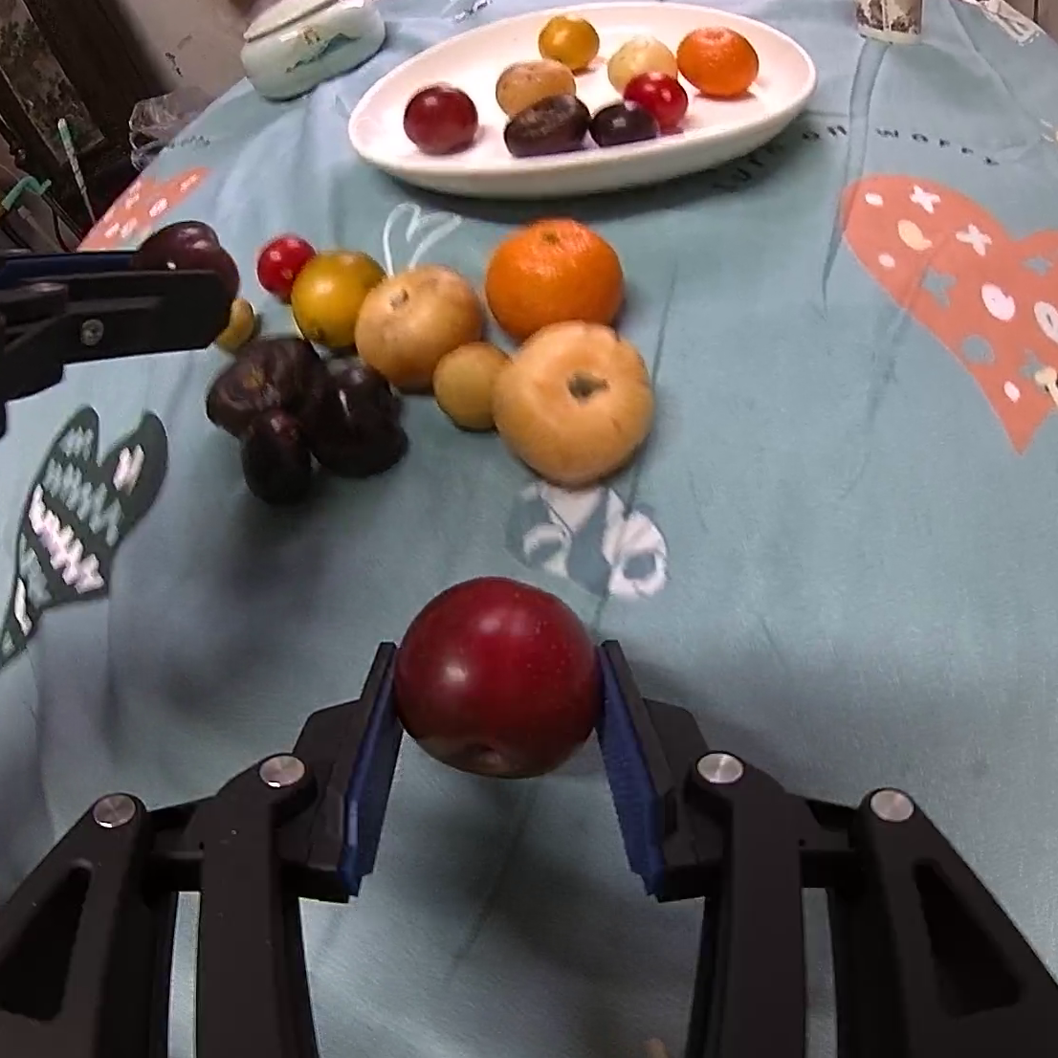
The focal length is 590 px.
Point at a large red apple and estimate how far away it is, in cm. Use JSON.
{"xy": [497, 681], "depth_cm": 9.5}
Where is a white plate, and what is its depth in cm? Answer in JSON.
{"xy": [715, 133], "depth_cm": 17.7}
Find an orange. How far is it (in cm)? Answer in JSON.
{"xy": [550, 271], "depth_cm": 17.0}
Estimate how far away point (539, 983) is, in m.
0.110
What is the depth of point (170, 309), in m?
0.107
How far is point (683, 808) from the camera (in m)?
0.071
